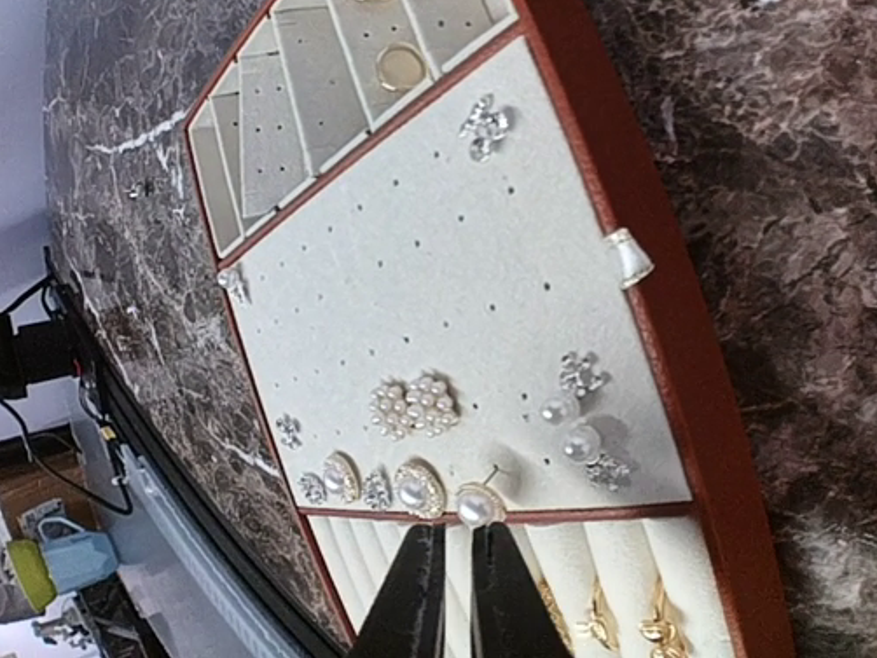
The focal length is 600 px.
Input: Which direction, left or right as seen by the camera, moves the jewelry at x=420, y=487 horizontally farther from the pearl drop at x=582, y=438?
Output: left
Input: Of the right or left border of the picture, which does the pearl drop sit nearer to?
Output: right
Input: In a depth visualization where nearer surfaces are drawn brighter, which would appear brighter, the rimmed pearl stud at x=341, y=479 or the pearl drop?
Output: the pearl drop
